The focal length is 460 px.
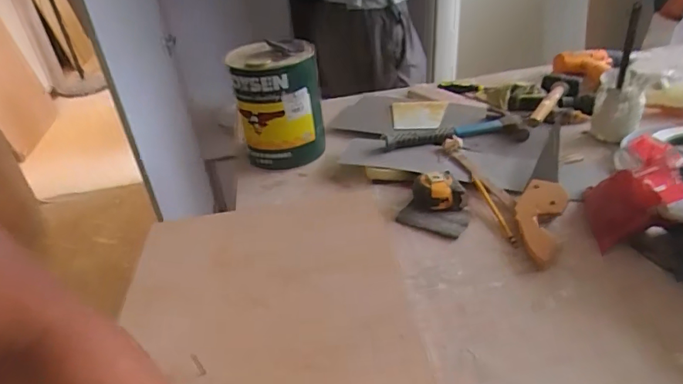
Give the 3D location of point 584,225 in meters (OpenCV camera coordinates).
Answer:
(0.348, 0.048, 0.664)

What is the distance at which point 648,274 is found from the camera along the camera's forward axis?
59.9 centimetres

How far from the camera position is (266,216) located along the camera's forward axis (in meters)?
0.759

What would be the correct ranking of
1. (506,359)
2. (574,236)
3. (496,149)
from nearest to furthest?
(506,359)
(574,236)
(496,149)

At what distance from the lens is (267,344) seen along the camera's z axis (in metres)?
0.531

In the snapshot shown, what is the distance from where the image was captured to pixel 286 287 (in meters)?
0.614

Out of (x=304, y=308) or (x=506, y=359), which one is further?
(x=304, y=308)

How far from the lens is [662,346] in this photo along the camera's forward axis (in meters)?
0.503

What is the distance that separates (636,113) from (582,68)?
13.23 inches

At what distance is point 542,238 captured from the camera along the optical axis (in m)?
0.648

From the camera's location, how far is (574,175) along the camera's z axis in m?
0.760

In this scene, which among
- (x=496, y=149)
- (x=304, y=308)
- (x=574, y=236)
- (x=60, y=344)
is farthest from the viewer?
(x=496, y=149)

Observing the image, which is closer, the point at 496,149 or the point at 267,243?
the point at 267,243

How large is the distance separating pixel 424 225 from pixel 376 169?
15.9 centimetres

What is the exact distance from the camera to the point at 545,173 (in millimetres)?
761

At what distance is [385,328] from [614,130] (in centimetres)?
59.5

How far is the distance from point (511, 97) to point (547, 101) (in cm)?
9.5

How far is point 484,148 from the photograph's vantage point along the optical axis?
0.863m

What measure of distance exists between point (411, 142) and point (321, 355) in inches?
19.06

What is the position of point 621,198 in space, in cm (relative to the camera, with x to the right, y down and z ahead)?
(38.0, 0.8, 62.8)

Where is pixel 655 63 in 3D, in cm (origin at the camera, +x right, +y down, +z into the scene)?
(73.4, -30.0, 108.3)

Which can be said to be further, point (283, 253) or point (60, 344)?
point (283, 253)
